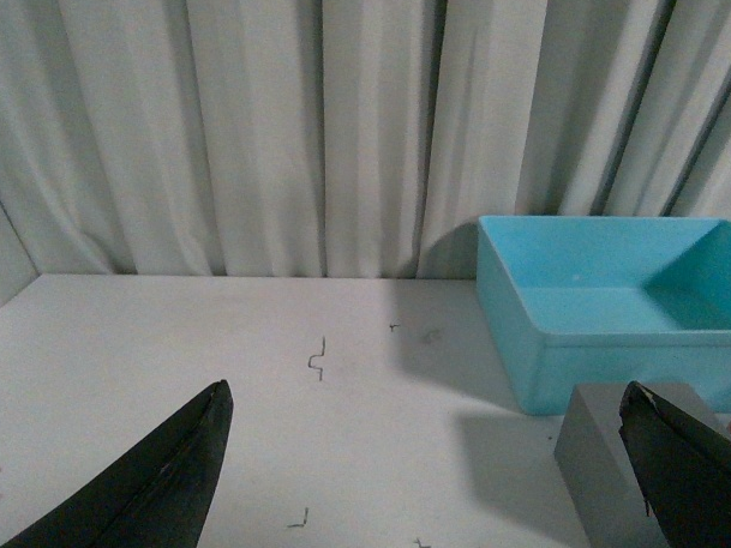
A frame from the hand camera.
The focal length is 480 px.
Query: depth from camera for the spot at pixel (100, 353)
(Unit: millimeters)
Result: 513mm
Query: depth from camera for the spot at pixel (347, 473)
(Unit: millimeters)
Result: 386mm
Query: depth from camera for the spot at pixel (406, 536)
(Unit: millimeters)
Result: 339mm
